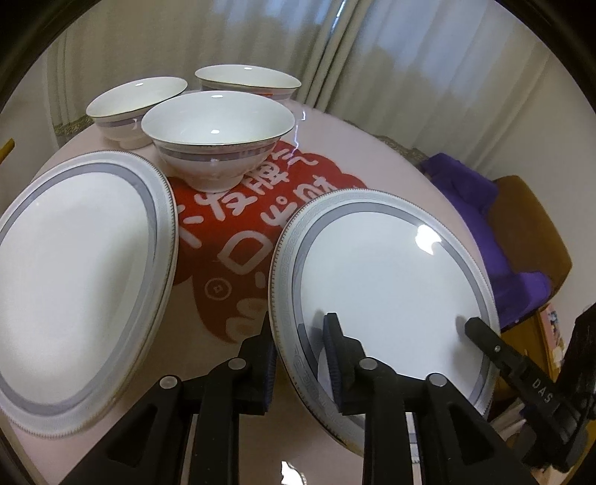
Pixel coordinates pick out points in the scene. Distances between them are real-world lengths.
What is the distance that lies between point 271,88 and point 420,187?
0.210 m

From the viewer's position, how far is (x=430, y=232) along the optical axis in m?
0.181

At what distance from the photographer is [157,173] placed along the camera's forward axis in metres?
0.132

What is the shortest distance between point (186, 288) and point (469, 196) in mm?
1442

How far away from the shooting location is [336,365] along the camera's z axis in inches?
2.95

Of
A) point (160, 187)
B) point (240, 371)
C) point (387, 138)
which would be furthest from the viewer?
point (387, 138)

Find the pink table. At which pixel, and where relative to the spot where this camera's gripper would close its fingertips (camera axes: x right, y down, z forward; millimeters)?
(373, 149), offset (100, -187, 143)

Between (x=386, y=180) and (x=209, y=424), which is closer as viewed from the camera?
(x=209, y=424)

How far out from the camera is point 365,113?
0.841 m

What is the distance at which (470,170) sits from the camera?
3.049 ft

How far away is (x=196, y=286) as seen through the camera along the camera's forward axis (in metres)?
0.124

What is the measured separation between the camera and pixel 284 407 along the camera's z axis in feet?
0.341

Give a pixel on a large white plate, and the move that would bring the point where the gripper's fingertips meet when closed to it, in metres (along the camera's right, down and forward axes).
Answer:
[391,284], offset (0.067, -0.021, 0.027)

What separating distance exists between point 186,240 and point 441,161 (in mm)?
1230

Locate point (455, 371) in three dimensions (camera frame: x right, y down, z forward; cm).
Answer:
(11.7, 7.8, 13.1)

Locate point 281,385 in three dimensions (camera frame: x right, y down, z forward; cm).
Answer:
(-0.8, 6.2, 11.1)

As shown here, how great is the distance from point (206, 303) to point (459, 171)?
4.335ft

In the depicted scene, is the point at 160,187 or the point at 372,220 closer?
the point at 160,187

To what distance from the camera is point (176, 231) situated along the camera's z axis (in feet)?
0.400
